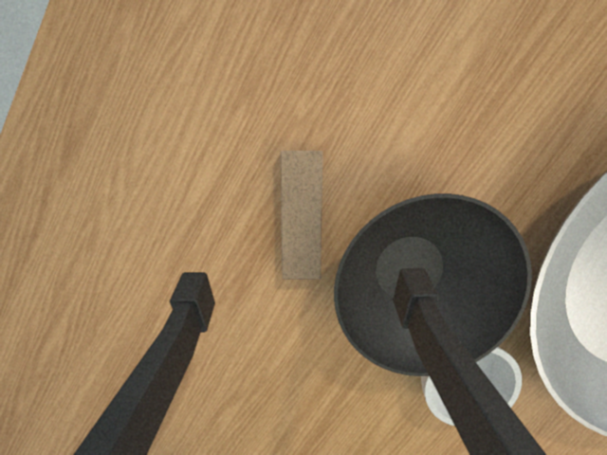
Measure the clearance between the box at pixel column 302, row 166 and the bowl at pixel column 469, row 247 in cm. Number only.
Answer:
2
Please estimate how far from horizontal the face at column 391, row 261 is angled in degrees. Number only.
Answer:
0
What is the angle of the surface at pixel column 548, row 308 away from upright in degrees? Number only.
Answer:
63
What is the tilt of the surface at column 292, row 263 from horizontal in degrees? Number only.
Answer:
0
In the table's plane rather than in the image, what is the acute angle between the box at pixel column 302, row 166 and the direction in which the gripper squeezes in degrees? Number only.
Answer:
89
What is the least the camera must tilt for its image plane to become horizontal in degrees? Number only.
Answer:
13
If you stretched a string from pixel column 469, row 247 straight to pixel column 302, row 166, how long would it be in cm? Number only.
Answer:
12
